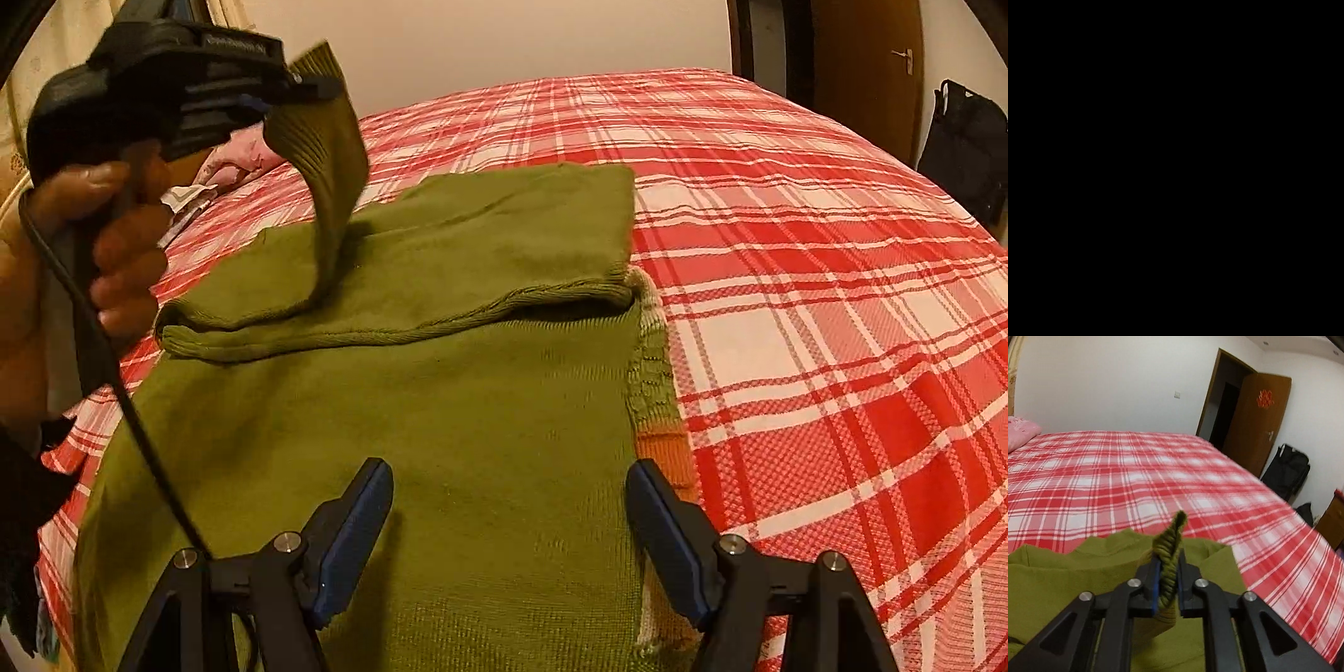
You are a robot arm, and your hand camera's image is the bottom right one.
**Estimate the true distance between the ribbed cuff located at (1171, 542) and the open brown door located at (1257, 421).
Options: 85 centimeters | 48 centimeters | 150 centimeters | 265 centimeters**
265 centimeters

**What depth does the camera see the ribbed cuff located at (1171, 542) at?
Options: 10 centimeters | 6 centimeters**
10 centimeters

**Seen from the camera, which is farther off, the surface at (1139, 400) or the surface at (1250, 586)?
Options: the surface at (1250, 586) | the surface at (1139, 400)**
the surface at (1139, 400)

